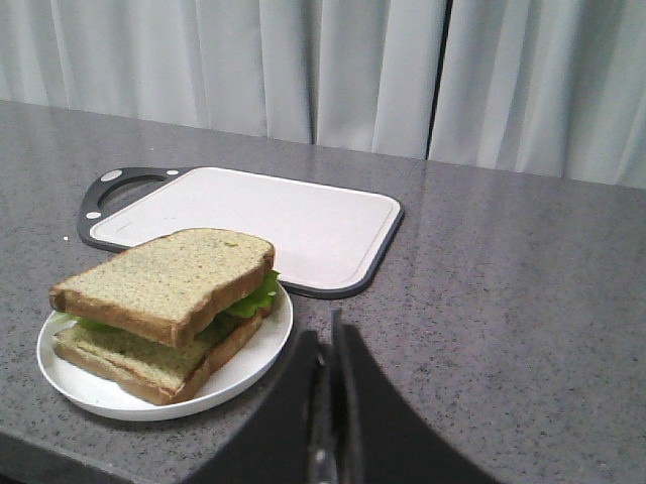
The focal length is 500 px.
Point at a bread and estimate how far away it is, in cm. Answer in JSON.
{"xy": [159, 289], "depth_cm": 33.5}
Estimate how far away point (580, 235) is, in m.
0.577
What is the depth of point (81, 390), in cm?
33.7
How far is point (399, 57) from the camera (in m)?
0.747
